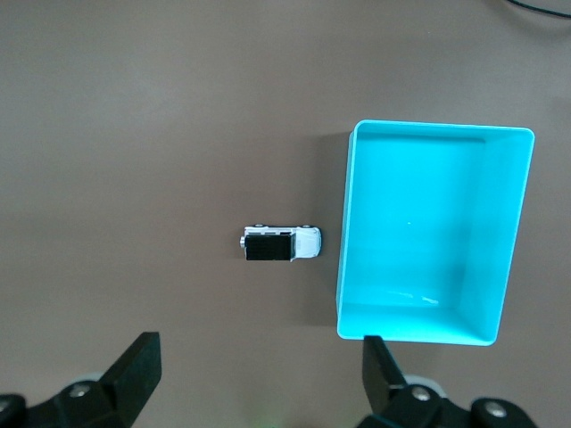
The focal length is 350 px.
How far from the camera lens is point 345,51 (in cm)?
53.2

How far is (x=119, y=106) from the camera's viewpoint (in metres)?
0.555

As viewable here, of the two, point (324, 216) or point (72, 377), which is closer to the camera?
point (324, 216)

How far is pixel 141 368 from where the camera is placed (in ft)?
0.427

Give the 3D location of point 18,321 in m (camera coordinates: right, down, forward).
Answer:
(-0.501, 0.198, 0.637)

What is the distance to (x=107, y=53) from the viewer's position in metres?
0.539

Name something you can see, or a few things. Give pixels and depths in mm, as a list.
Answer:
- white jeep toy (281, 243): 547 mm
- cyan bin (428, 232): 588 mm

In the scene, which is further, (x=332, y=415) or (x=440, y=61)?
(x=332, y=415)

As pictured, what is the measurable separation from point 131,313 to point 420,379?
1.812ft

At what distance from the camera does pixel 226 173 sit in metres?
0.575

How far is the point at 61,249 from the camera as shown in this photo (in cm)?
60.6

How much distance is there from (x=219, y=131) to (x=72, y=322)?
0.448 metres

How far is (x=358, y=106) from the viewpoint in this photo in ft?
1.801

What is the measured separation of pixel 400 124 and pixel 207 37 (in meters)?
0.324

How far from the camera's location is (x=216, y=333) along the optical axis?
2.081 feet

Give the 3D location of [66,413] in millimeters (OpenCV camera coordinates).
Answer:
(-62, 56, 96)

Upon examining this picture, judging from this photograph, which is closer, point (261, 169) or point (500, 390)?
point (261, 169)

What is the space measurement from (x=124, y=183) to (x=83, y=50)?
0.705 feet
